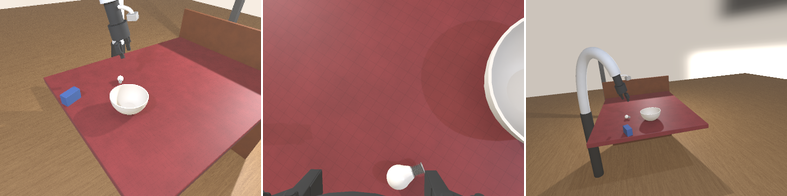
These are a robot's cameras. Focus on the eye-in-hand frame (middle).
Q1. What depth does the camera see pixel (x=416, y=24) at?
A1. 29.8 cm

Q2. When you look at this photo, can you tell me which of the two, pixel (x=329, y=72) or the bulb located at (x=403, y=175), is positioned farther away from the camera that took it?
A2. Pixel (x=329, y=72)

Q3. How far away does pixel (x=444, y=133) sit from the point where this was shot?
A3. 27.6 cm

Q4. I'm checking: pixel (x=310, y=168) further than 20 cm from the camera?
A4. Yes

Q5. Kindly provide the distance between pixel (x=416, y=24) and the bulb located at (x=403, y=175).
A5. 19.3 cm

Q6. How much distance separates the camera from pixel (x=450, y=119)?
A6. 27.8 cm

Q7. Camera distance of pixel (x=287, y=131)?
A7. 28.4 cm

